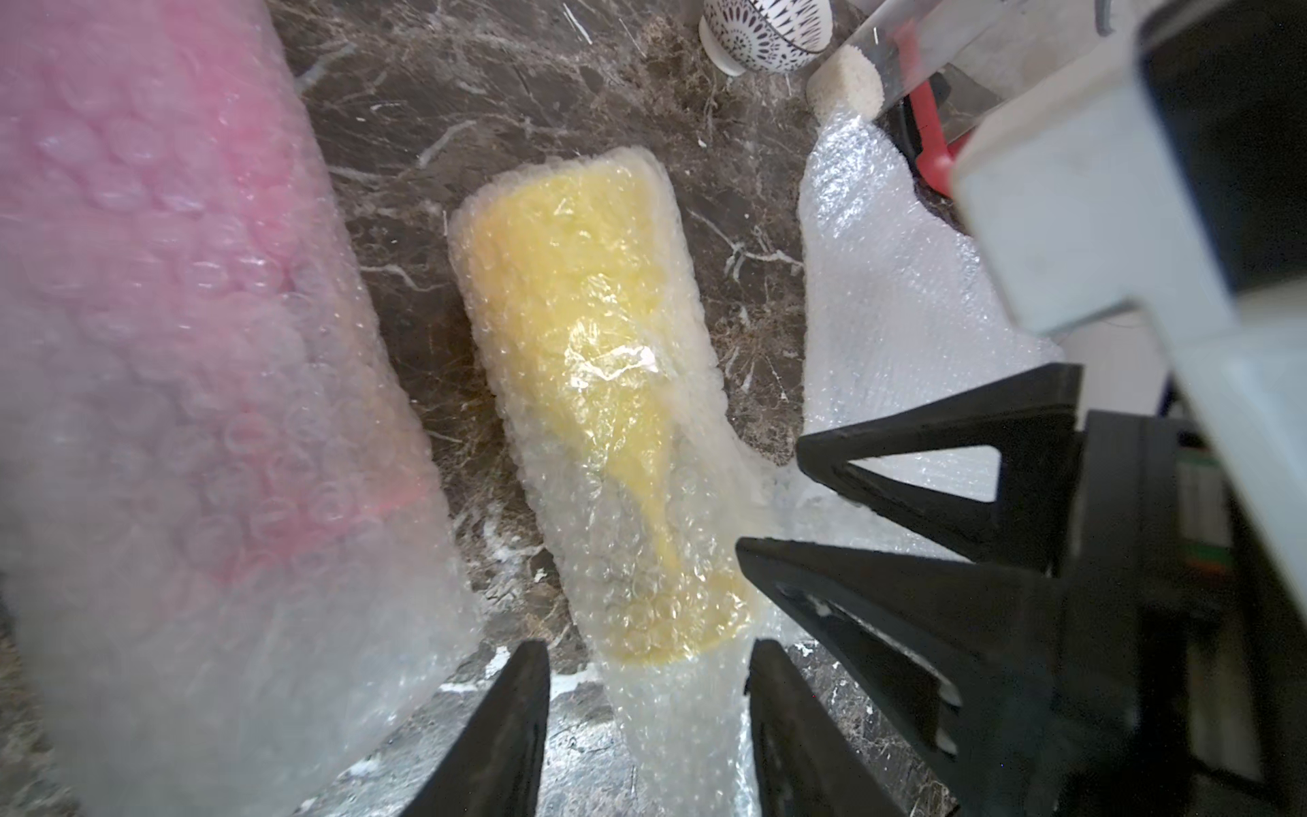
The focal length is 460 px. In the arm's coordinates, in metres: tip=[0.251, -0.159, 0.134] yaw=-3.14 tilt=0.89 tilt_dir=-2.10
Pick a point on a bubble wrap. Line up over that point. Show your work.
Bubble wrap: pixel (647, 483)
Spot straight below the gripper: (492, 602)
Offset right in the image ≈ 0.034 m
Offset up in the image ≈ 0.043 m
Image right, in the arm's axes = (cos(yaw), sin(yaw)) = (cos(-3.14), sin(-3.14)) = (-1.000, -0.002)
Image up, in the arm's axes = (-sin(yaw), cos(yaw)) = (0.002, -1.000)
Move = offset right · image right + offset up · image up = 0.034 · (-1.000, -0.002) + 0.043 · (0.002, -1.000) = (-0.034, -0.043) m
Target = tip + move = (0.251, -0.159) + (-0.034, -0.043) = (0.217, -0.202) m
Distance to move = √((-0.034)² + (-0.043)²) = 0.055 m
Already lined up (within 0.02 m)? 0.055 ≥ 0.02, so no
